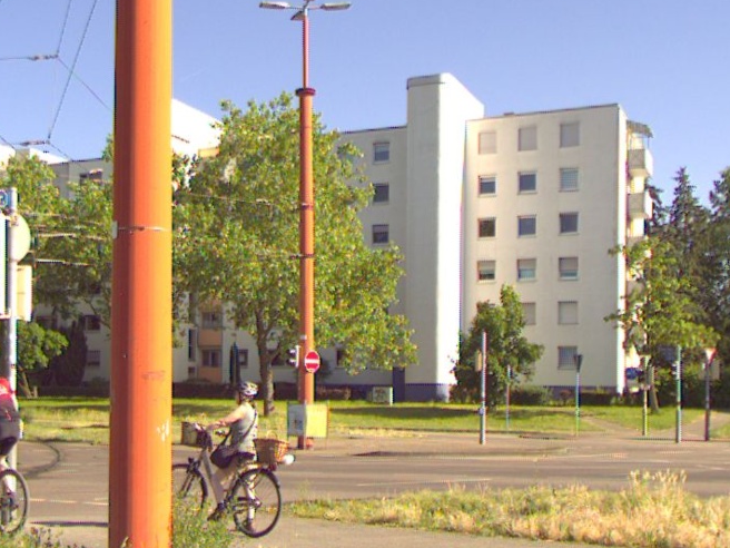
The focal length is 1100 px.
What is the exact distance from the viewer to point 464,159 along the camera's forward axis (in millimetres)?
76464

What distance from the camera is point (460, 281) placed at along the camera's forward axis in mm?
75828

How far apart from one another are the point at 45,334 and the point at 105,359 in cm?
6777

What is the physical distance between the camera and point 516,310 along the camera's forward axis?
7447 cm

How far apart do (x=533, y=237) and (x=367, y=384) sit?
15.3 metres

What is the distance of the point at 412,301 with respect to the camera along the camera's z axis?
7242 centimetres

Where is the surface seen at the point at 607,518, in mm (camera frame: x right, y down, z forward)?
(2510, 2492, 11882)

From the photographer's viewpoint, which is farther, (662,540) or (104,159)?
(662,540)

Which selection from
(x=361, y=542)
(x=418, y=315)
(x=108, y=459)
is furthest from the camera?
(x=418, y=315)

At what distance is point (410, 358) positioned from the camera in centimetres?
7212

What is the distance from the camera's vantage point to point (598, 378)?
7234 centimetres

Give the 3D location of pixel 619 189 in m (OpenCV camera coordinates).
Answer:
(16.31, -5.12, 76.11)

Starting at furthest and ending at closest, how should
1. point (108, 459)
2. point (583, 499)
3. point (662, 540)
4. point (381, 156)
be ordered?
point (381, 156), point (583, 499), point (662, 540), point (108, 459)

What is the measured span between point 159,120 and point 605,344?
220ft

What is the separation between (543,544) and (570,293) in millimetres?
63581

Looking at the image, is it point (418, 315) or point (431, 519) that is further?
point (418, 315)

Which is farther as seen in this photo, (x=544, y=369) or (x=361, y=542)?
(x=544, y=369)

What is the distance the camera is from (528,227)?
74757 millimetres

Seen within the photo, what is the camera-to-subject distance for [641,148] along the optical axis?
256 ft

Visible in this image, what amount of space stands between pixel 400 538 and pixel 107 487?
14.5ft

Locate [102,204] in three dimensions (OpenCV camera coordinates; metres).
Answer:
(-1.84, -0.47, 7.57)

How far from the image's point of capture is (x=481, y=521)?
487 inches

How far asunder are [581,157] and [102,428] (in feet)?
226
